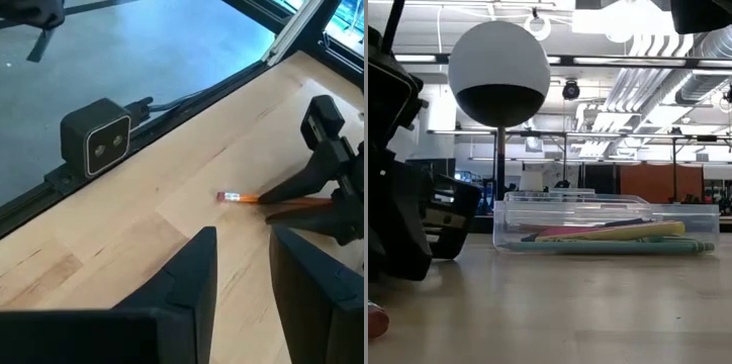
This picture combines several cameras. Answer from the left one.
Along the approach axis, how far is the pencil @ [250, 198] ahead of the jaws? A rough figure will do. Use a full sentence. The along-axis distance from the fingertips to the pencil @ [250, 198] works out to 18 cm.
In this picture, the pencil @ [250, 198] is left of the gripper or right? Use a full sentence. Horizontally, the pencil @ [250, 198] is offset from the gripper to the right.
